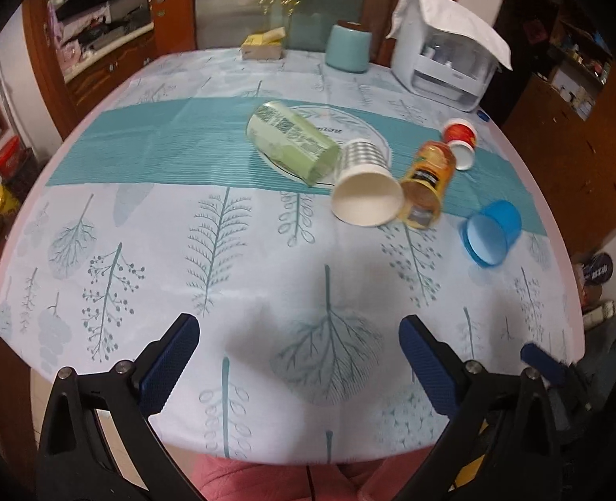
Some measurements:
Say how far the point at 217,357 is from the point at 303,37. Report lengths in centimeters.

88.0 cm.

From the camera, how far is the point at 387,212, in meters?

0.258 m.

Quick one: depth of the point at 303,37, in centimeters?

56.8 cm.

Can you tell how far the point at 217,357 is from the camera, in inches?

7.4 in.

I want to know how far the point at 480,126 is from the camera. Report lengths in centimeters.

51.8 cm.

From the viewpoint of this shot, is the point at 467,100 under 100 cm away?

Yep.

